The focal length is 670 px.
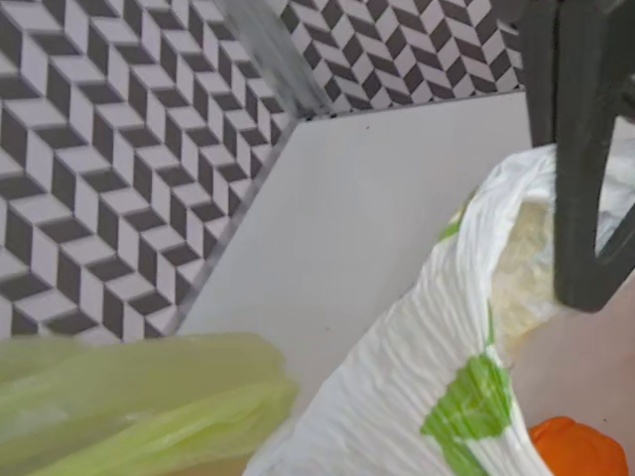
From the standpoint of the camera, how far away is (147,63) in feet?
2.114

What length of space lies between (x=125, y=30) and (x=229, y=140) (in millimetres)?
115

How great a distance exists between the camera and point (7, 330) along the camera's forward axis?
0.540 m

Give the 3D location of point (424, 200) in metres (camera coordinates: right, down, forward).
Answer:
(0.088, -0.028, 0.573)

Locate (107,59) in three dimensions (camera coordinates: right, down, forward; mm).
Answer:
(-141, -124, 618)

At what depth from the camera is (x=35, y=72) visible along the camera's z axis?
0.575m

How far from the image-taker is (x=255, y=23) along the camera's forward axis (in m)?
0.719

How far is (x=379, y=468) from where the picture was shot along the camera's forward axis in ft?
0.581

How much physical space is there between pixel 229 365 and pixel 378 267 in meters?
0.203

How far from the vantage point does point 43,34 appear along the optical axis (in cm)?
58.4

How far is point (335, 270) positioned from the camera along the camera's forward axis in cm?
57.2

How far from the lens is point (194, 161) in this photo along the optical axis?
26.28 inches

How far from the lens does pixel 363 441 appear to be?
0.596ft

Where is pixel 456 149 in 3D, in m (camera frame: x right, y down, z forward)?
(0.120, -0.073, 0.597)

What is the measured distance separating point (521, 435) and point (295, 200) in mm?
526
